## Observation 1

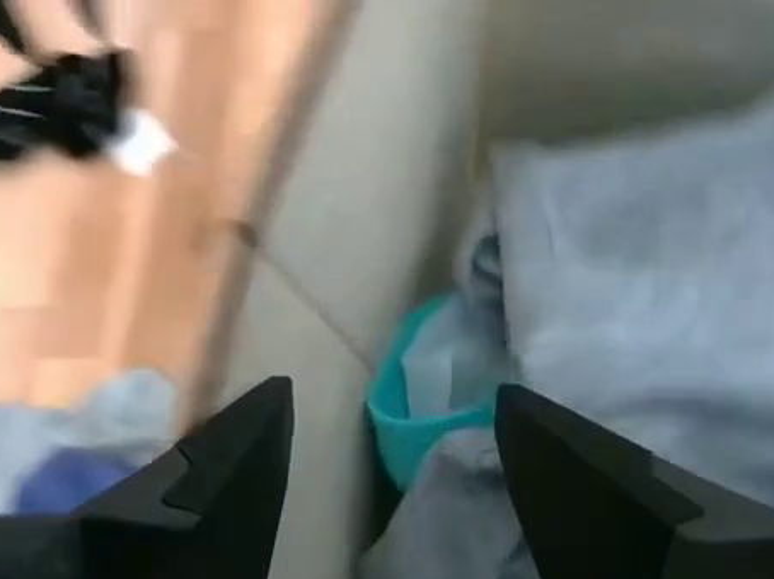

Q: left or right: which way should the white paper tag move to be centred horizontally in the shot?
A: right
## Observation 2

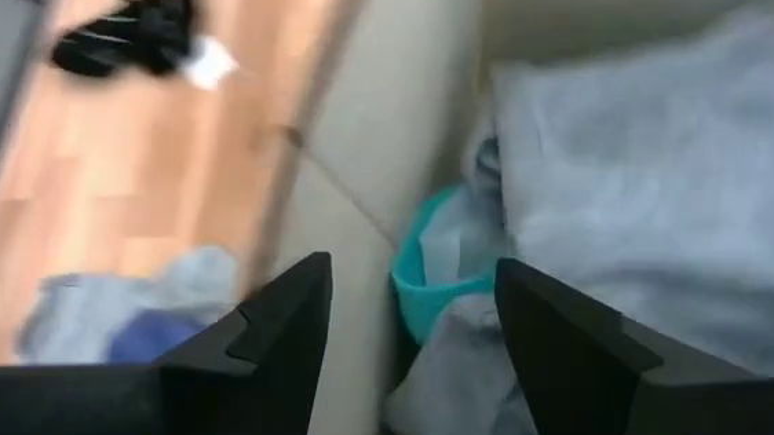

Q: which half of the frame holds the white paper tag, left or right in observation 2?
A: left
